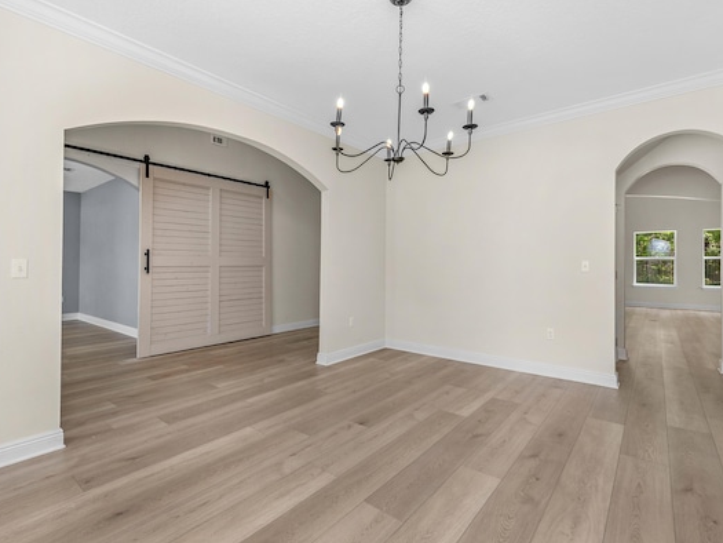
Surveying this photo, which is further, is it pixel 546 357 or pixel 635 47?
pixel 546 357

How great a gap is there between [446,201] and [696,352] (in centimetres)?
398

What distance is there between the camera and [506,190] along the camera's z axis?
428 centimetres

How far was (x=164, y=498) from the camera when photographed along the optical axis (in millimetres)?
1839

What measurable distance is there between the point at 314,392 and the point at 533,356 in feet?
7.93

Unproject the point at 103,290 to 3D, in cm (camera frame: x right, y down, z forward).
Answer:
(-465, 34, 659)

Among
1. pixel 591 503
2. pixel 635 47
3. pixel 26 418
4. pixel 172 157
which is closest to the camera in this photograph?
pixel 591 503

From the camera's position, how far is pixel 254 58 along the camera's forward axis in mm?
2923

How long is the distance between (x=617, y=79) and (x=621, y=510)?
10.7 ft

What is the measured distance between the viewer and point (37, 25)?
2275mm

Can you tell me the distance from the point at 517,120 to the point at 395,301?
8.64 ft

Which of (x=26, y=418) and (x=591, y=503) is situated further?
(x=26, y=418)

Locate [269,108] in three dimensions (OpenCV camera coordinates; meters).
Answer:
(-0.91, -1.60, 3.66)

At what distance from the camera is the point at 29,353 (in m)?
2.24

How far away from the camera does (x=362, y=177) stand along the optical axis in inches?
192

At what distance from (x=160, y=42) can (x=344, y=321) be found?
128 inches

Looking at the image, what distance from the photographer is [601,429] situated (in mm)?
2729

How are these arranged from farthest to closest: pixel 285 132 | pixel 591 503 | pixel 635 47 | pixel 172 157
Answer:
pixel 172 157
pixel 285 132
pixel 635 47
pixel 591 503

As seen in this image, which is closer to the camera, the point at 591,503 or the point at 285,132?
the point at 591,503

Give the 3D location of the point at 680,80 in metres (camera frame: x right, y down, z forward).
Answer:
(2.72, -1.62, 3.24)

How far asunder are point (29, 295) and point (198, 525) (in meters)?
1.75

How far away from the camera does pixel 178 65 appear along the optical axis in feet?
9.61

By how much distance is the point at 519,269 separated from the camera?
4.18m
